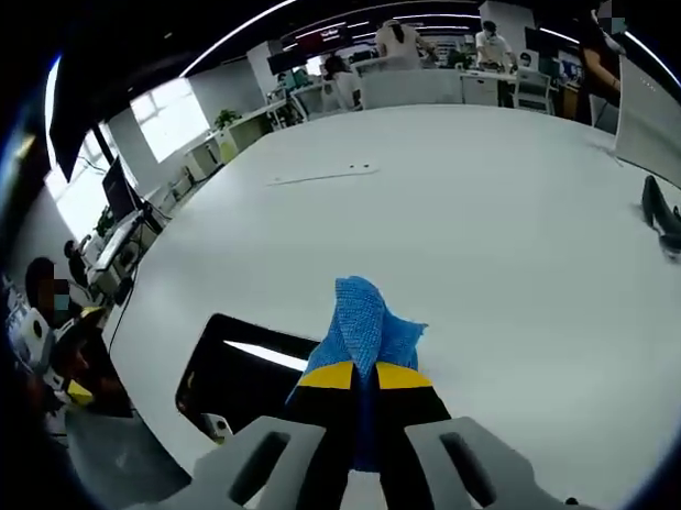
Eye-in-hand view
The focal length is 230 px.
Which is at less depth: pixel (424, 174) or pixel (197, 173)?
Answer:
I'd say pixel (424, 174).
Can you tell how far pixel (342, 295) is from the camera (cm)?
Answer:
Close to 12.2 cm.
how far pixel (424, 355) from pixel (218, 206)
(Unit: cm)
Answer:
Roughly 63.5 cm in a straight line.
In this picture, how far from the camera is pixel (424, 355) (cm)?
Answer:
Roughly 18.8 cm from the viewpoint.
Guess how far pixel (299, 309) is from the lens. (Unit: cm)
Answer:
About 26.6 cm from the camera.
